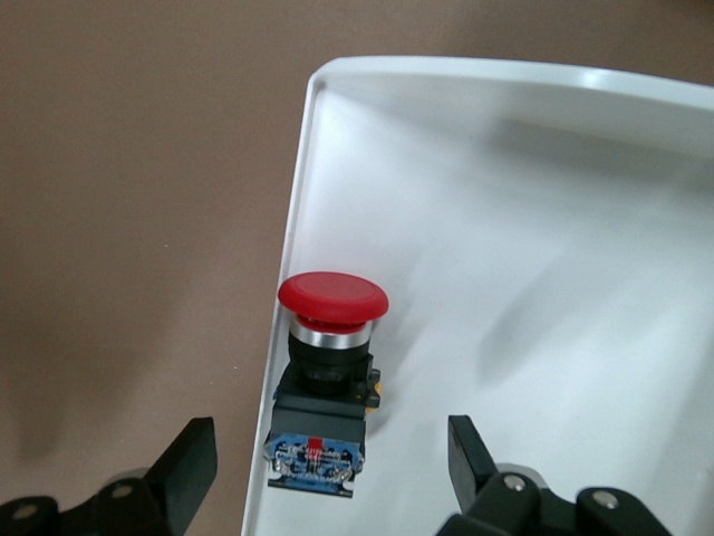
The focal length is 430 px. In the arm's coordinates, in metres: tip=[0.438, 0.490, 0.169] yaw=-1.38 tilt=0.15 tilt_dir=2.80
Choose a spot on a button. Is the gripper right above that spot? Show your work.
Button: pixel (329, 335)
Going straight down, the gripper lands at: (331, 427)
Offset right in the picture ≈ 0.002 m
Offset up in the picture ≈ 0.043 m
Picture right, in the arm's axes = (cos(yaw), sin(yaw)) = (cos(-1.38), sin(-1.38)) = (0.190, -0.982)
Picture up, in the arm's axes = (-sin(yaw), cos(yaw)) = (0.982, 0.190)
Move = offset right * picture right + offset up * picture up = 0.002 * (0.190, -0.982) + 0.043 * (0.982, 0.190) = (0.043, 0.006) m
New position = tip + move = (0.438, 0.490) + (0.043, 0.006) = (0.481, 0.496) m
Distance to move = sqrt(0.043^2 + 0.006^2) = 0.043 m
Lined up (within 0.02 m)? 0.043 >= 0.02, so no
